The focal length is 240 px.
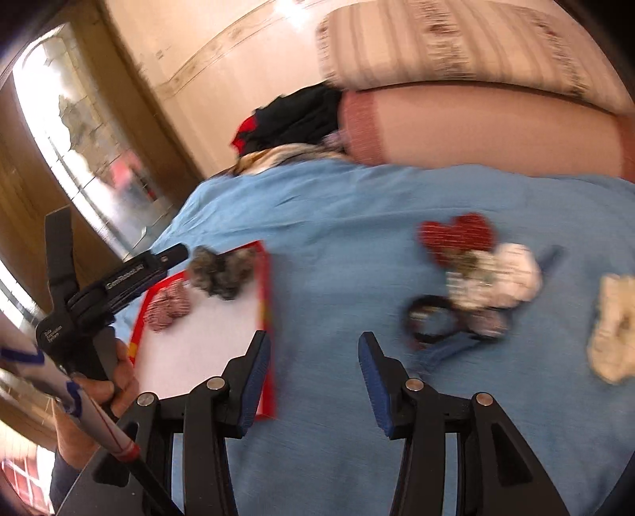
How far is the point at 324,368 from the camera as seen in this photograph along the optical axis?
0.752 ft

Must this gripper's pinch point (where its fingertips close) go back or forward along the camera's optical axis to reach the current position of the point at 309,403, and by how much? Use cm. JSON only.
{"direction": "forward", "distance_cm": 8.0}

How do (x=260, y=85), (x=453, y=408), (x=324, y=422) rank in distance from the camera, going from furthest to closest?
(x=260, y=85) > (x=324, y=422) > (x=453, y=408)

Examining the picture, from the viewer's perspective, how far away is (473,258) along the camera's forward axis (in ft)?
0.708

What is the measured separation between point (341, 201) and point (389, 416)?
0.388 meters

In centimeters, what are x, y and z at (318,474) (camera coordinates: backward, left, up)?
(-15.7, -0.5, -17.1)

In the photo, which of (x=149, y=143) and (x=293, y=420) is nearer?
(x=293, y=420)

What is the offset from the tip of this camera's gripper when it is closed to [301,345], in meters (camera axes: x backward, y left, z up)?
(-0.126, 0.013, -0.041)

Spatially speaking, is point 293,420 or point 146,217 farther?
point 146,217

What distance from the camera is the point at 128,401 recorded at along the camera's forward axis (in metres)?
0.136

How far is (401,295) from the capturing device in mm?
251

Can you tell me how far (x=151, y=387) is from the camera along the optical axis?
268mm

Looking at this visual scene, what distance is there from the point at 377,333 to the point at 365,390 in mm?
59

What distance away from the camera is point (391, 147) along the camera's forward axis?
44.8 cm

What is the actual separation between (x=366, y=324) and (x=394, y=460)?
5.48 inches

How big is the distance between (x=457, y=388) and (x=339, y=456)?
11.9cm

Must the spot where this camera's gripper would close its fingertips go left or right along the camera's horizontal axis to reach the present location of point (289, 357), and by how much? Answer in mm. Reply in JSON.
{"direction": "left", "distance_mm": 26}

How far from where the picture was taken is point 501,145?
31.7cm

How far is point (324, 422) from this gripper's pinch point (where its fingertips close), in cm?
11.6

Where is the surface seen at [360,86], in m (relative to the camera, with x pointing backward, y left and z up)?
(-0.385, -0.098, 0.387)

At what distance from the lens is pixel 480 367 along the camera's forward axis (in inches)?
6.75

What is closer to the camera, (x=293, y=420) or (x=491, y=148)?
(x=293, y=420)

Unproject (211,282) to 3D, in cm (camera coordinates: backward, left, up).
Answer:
(-30.9, 13.7, -1.0)

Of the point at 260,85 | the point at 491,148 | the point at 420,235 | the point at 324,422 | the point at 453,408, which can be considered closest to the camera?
the point at 453,408

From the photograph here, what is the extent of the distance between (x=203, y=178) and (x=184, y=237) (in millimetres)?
695

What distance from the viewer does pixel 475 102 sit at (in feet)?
0.976

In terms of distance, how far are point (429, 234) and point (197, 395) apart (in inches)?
11.03
